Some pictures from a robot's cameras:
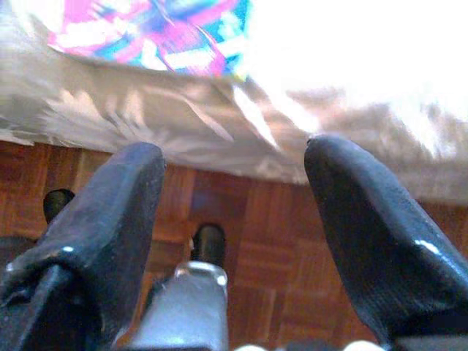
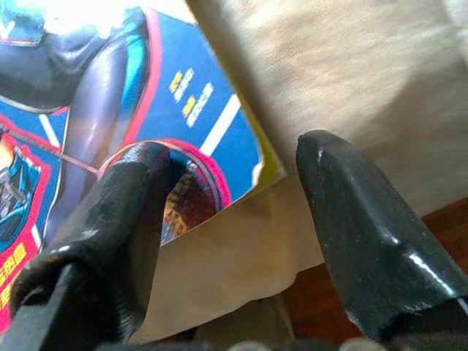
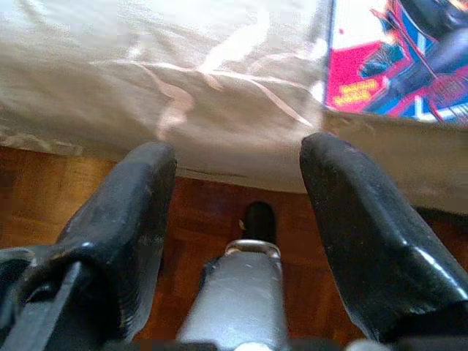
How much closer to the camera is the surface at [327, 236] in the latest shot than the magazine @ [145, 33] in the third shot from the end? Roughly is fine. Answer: 16 cm.
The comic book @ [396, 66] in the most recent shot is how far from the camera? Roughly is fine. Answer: 23 cm.
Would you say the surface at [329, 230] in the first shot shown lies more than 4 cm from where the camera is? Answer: Yep.
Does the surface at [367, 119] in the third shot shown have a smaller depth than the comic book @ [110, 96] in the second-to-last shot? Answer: Nope.
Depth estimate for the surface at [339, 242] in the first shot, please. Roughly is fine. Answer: 8 cm.
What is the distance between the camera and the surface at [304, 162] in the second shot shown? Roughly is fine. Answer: 10 cm.
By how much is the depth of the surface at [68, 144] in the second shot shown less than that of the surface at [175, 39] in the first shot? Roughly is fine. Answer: 12 cm.
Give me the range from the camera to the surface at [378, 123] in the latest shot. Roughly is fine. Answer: 24 cm.
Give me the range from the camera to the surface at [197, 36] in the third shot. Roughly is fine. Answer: 25 cm.
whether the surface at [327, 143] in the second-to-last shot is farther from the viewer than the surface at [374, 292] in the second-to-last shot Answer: Yep.
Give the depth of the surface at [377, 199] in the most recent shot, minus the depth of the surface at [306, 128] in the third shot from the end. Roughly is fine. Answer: -23 cm.
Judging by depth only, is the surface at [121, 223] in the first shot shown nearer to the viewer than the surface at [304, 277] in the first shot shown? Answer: Yep.
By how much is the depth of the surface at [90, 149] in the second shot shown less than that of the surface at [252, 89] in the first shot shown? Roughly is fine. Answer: 15 cm.
